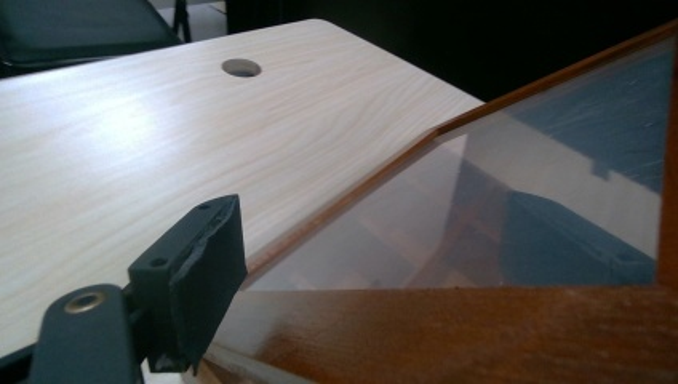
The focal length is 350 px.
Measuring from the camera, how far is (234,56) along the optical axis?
46.3 centimetres

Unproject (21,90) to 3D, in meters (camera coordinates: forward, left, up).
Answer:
(0.332, 0.305, 0.098)

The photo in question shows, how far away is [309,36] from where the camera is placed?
1.842ft

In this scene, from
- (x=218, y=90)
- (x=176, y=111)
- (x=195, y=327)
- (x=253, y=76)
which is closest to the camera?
(x=195, y=327)

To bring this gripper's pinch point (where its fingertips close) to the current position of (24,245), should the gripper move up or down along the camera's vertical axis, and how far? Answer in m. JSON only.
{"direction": "down", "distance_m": 0.028}

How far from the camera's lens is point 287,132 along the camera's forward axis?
37.1 cm

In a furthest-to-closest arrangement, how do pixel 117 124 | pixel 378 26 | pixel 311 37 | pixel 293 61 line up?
pixel 378 26, pixel 311 37, pixel 293 61, pixel 117 124

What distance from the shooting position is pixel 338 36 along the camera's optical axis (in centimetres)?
58.7

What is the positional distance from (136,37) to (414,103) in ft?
2.739

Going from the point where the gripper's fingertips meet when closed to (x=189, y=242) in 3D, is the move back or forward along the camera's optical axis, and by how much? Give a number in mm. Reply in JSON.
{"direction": "back", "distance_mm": 44}

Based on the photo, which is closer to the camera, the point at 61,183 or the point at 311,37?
the point at 61,183

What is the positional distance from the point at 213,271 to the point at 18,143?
0.325m

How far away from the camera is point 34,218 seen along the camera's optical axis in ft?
0.795

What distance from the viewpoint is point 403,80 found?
0.519 m

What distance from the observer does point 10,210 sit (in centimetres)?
24.3

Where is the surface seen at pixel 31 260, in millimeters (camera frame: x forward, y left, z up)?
(221, 198, -43)

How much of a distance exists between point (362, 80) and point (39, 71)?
2.647 feet

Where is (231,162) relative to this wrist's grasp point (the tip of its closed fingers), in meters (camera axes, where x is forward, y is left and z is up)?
(0.208, 0.110, 0.035)

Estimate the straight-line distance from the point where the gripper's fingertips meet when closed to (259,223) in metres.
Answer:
0.182

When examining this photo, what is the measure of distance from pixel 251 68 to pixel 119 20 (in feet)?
2.557

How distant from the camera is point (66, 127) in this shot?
0.310m

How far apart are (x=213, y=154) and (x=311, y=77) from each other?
0.202 m

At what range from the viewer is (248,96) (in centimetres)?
40.3

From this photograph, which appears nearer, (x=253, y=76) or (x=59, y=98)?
(x=59, y=98)

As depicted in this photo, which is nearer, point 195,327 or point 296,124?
point 195,327

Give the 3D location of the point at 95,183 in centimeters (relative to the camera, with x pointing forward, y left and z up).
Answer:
(27.3, 19.4, 0.7)
